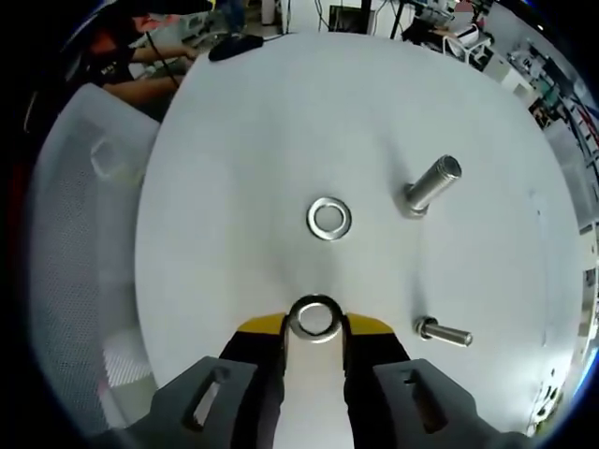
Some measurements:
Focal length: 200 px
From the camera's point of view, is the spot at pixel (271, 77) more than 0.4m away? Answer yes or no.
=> No
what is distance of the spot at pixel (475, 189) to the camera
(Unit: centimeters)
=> 16.5cm
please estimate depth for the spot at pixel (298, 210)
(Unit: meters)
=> 0.158m
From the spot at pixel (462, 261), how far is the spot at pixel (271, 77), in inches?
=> 12.5in
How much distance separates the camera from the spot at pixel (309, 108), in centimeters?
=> 19.1cm
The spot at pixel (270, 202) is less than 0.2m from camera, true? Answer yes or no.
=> Yes
